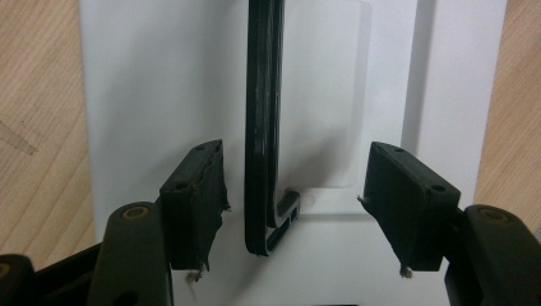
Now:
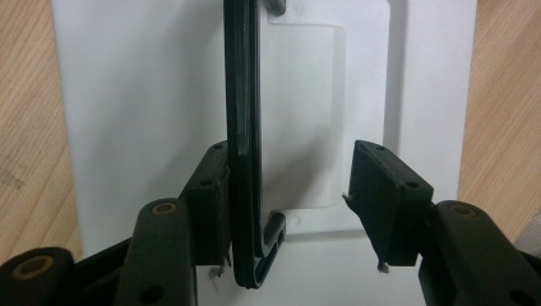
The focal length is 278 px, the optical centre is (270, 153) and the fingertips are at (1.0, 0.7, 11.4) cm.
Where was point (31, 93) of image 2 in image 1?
[48, 58]
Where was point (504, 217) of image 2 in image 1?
[520, 213]
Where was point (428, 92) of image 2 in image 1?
[451, 82]
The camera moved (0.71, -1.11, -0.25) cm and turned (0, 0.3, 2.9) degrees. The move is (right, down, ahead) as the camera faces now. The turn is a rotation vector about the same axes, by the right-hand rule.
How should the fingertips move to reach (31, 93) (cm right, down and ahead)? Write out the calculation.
In image 1: (48, 58)
Lens distortion: small
Corrected for the turn = (48, 58) rotated by (0, -0.3, -2.9) degrees = (41, 69)
Disparity in y = 69 − 93 = -24 px
Pixels from centre = 69 − 153 = -84 px
Depth = (focal length × move down − pixels from centre × move ahead) ÷ disparity = (278 × (-1.11) − (-84) × (-0.25)) ÷ (-24) = (-308.58 − 21) ÷ (-24) = -329.58 ÷ (-24) = 13.7 cm
Right of the camera = (x − centre x) × depth ÷ focal length = (31 − 270) × 13.7 ÷ 278 = -11.8 cm
Down from the camera = (y − centre y) × depth ÷ focal length = (93 − 153) × 13.7 ÷ 278 = -3.0 cm
Offset = (right, down, depth) − fingertips = (-11.8, -3.0, 13.7) − (1.0, 0.7, 11.4) = (-12.8, -3.7, 2.3) cm
Would closing now pinch that exact spot? no
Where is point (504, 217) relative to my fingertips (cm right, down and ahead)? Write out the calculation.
In image 1: (520, 213)
Lens distortion: small
Corrected for the turn = (520, 213) rotated by (0, -0.3, -2.9) degrees = (520, 200)
Disparity in y = 200 − 217 = -17 px
Pixels from centre = 200 − 153 = 47 px
Depth = (focal length × move down − pixels from centre × move ahead) ÷ disparity = (278 × (-1.11) − 47 × (-0.25)) ÷ (-17) = (-308.58 − (-11.75)) ÷ (-17) = -296.83 ÷ (-17) = 17.5 cm
Right of the camera ≈ 14.9 cm
Down from the camera ≈ 4.1 cm
Offset = (right, down, depth) − fingertips = (14.9, 4.1, 17.5) − (1.0, 0.7, 11.4) = (13.9, 3.4, 6.1) cm
Would closing now pinch that exact spot? no
